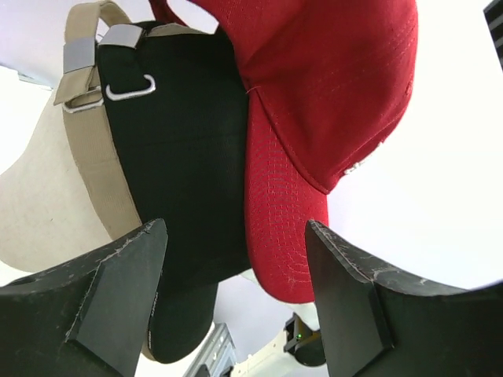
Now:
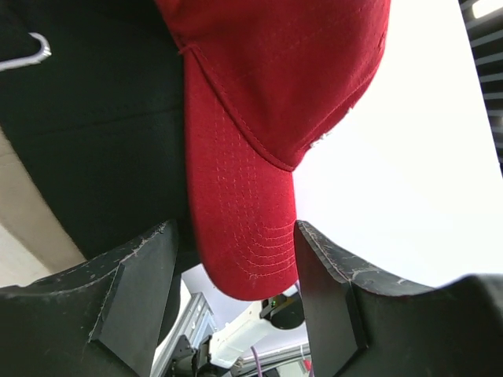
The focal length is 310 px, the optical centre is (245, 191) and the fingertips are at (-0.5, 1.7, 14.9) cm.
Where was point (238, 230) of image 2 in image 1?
[281, 237]
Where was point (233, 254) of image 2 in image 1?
[276, 257]
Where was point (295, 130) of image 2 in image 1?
[332, 158]
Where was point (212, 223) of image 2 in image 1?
[261, 229]
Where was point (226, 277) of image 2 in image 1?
[270, 278]
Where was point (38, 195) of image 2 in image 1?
[128, 192]
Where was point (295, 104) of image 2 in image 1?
[333, 135]
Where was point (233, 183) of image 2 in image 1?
[280, 197]
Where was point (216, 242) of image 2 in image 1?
[263, 246]
